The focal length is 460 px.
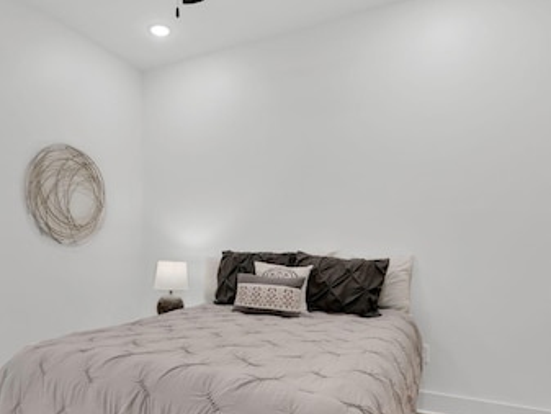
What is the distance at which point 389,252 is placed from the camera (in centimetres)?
328

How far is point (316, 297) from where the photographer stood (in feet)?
9.77

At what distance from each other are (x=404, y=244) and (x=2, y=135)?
2808mm

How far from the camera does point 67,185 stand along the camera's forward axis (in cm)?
338

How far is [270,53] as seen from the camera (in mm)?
3840

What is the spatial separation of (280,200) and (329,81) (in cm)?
97

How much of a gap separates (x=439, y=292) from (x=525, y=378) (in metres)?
0.69

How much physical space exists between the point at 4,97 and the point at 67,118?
56 cm

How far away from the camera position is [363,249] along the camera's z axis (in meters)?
3.35

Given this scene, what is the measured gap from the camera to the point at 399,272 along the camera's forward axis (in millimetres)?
3109

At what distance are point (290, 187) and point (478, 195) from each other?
1297 millimetres

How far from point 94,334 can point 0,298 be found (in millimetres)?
1248

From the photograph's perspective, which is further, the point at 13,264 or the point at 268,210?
the point at 268,210

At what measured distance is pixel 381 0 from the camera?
343 cm

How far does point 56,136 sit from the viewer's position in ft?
10.9

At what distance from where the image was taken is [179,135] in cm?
414

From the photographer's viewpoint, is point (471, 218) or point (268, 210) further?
point (268, 210)

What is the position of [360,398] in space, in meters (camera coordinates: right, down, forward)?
(0.26, 0.59, 1.40)

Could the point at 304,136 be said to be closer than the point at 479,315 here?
No

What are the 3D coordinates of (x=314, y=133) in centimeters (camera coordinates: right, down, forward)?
(28, -55, 361)

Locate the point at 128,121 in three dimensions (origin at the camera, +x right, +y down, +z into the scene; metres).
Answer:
(-1.36, -0.77, 4.11)
